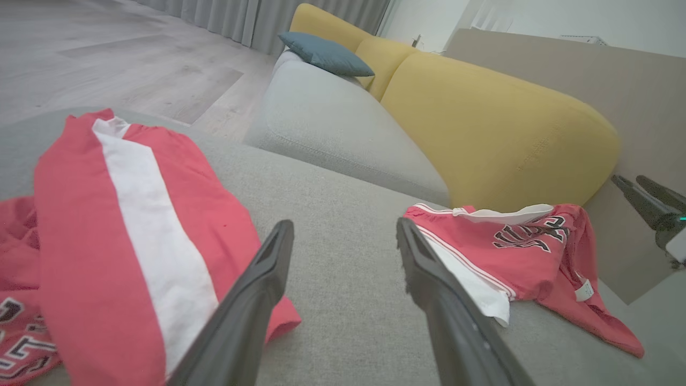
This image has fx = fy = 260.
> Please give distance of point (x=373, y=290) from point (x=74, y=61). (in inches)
68.4 inches
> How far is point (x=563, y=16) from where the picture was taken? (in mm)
1237 millimetres
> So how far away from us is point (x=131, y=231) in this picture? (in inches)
6.5 inches
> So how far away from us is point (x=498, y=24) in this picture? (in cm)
157.5 centimetres
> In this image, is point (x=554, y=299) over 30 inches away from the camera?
Nope
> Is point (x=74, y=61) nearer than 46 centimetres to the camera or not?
Nope
